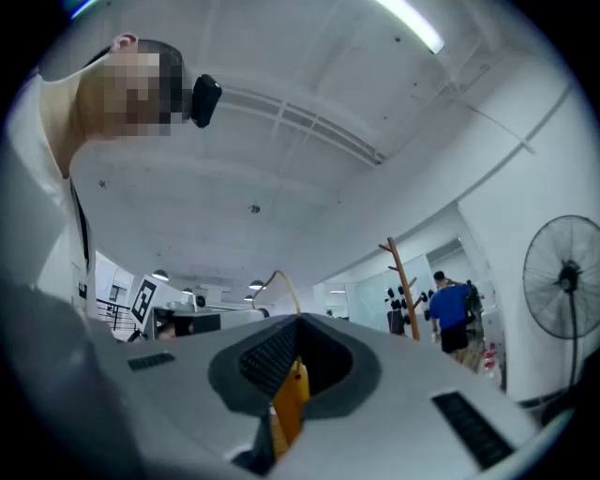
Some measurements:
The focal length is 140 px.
Is the point at (407, 255) nearer than 8 m to the camera or not?
=> yep
What's the range from the camera to the point at (313, 246)?
=> 3.73 m
How much distance separates the camera from the point at (256, 114)?
=> 1.50 m
Of the point at (320, 292) and the point at (193, 212), which lies nearer to the camera?
=> the point at (193, 212)
Tell me the distance between the camera and the point at (193, 191).
=> 2.43 m
